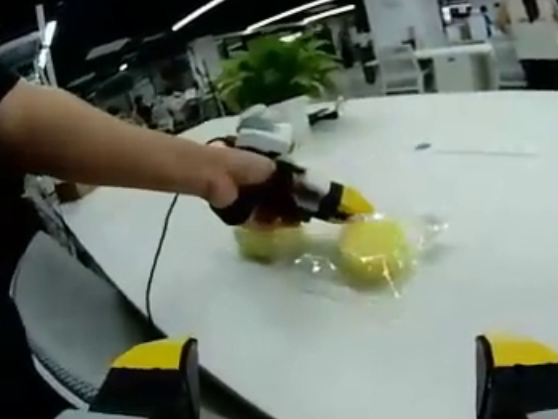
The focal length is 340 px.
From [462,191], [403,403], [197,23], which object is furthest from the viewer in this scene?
[197,23]

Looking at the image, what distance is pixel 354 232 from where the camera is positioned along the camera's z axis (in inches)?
14.72

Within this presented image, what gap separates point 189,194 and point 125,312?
23.7cm

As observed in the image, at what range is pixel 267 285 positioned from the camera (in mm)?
411

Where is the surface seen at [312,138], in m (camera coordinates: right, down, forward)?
(0.096, -0.208, 0.973)

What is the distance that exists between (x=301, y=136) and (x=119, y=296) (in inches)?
27.15

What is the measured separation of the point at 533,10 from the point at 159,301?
9.441 ft

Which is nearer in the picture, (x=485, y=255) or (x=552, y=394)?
(x=552, y=394)

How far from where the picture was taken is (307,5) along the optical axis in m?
4.96

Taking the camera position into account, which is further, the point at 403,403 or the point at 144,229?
the point at 144,229

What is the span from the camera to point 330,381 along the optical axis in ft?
0.85

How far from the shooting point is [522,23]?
180.1 centimetres

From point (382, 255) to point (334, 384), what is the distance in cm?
14.8

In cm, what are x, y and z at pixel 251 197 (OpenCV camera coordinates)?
(-3.1, -1.4, 38.7)

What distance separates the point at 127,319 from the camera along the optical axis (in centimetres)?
43.0

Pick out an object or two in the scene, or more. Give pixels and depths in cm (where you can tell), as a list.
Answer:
- black cable [154,267]
- round block [374,250]: 34.5 cm
- potted plant [274,71]: 88.0 cm

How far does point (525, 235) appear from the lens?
31.8 centimetres

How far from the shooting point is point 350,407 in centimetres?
22.9
